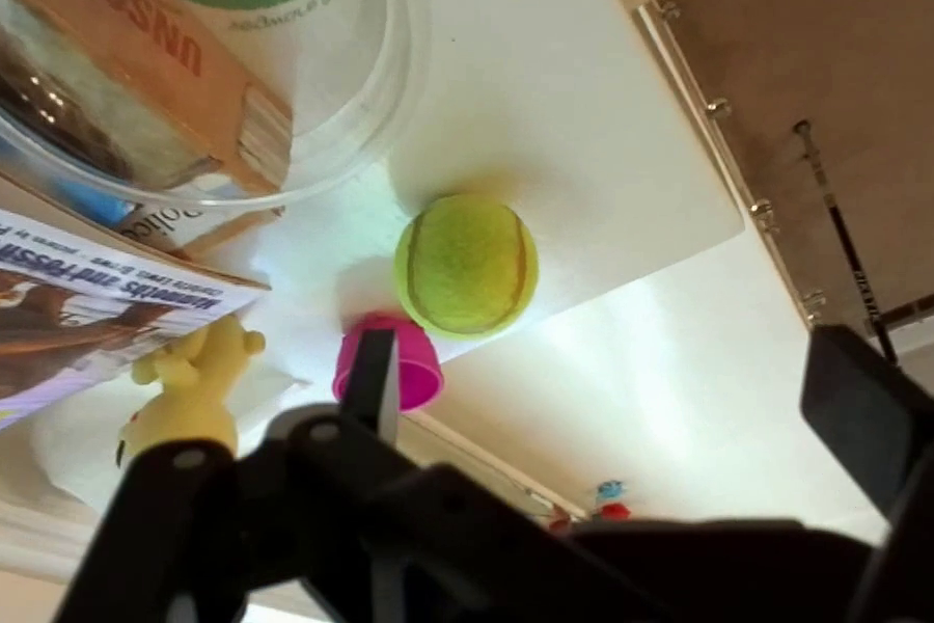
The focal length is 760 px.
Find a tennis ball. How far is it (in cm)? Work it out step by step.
Pixel: (464, 258)
Opposite edges: (394, 266), (538, 266)
Size in the image = 538 - 394 = 144 px
Real size: about 6.0 cm
Depth = focal length * real size / size in the image = 760 * 6.0 / 144 = 31.7 cm
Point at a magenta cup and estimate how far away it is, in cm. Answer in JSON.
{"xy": [418, 359], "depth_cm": 39.0}
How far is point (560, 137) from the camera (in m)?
0.320
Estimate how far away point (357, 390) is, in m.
0.129
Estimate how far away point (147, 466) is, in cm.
10.5
